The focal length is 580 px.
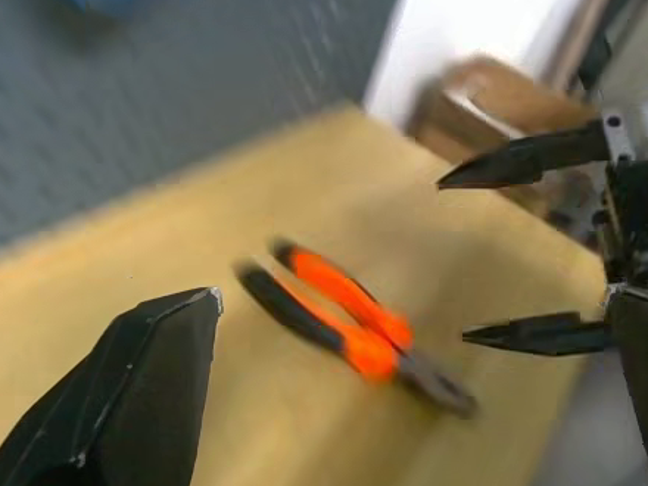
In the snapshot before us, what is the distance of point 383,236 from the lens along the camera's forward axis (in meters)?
0.406

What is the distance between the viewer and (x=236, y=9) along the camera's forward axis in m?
0.350

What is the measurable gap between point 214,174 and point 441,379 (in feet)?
0.683

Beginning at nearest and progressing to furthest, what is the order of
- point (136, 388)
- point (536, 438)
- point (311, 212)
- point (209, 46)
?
1. point (136, 388)
2. point (536, 438)
3. point (209, 46)
4. point (311, 212)

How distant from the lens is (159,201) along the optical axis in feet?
1.219

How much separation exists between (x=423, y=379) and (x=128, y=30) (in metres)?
0.232

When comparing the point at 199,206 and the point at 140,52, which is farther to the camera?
the point at 199,206

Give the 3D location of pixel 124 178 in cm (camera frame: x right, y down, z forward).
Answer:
(-11.8, -3.8, 35.4)

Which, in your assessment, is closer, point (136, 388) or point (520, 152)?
point (136, 388)

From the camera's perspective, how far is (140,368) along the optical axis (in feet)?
0.239

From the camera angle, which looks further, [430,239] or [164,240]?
[430,239]

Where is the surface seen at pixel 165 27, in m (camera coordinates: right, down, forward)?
(-0.083, -0.113, 0.312)

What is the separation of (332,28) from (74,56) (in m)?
0.228

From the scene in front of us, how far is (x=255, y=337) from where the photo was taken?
31.2cm

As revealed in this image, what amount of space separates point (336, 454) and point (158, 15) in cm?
23.6

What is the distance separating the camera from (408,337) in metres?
0.324

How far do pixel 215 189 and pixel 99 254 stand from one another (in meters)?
0.095

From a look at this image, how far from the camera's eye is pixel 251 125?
0.438 m

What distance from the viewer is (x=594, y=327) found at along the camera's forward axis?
229 millimetres

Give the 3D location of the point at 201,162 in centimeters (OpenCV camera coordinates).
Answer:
(-8.4, -5.5, 41.0)

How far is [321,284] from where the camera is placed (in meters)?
0.351

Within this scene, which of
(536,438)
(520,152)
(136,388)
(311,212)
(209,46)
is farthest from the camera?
(311,212)

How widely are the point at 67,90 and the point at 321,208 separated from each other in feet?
0.595
